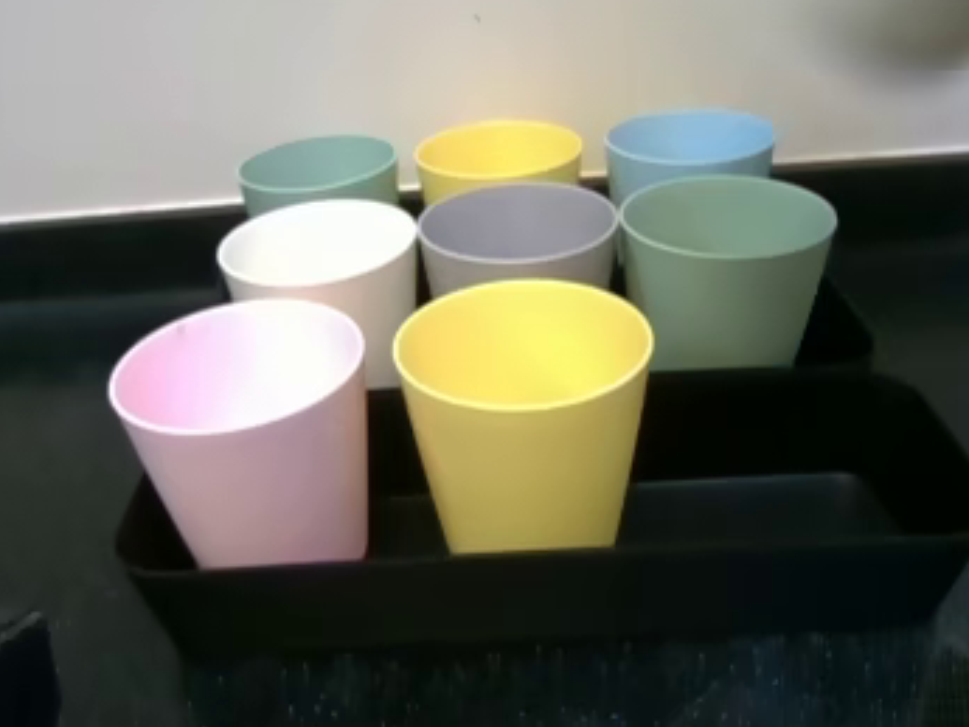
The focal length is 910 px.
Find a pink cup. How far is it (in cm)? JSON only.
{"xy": [242, 430], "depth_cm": 24.1}
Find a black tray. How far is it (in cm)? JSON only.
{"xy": [686, 565], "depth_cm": 26.2}
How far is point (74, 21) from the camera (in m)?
0.442
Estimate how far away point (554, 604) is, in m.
0.274
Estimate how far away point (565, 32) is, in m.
0.436
